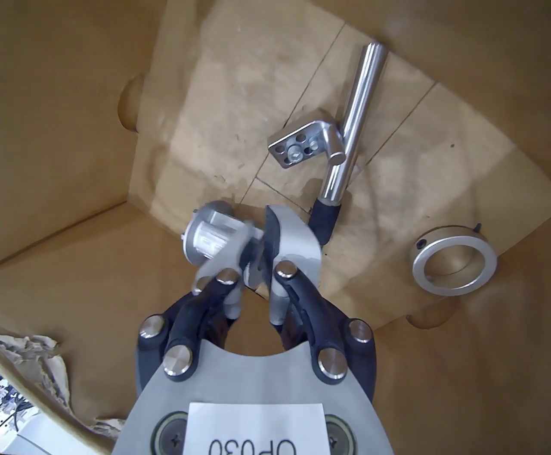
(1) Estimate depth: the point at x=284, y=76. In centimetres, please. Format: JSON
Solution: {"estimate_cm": 12.9}
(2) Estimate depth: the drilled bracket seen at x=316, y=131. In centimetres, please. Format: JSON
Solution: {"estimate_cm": 12.2}
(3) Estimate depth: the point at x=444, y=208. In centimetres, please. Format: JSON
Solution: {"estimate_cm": 13.2}
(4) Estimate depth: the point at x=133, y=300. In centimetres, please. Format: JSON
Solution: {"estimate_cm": 16.6}
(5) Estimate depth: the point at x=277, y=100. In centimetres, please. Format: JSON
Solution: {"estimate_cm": 13.8}
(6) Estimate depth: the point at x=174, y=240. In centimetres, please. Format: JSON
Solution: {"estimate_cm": 22.3}
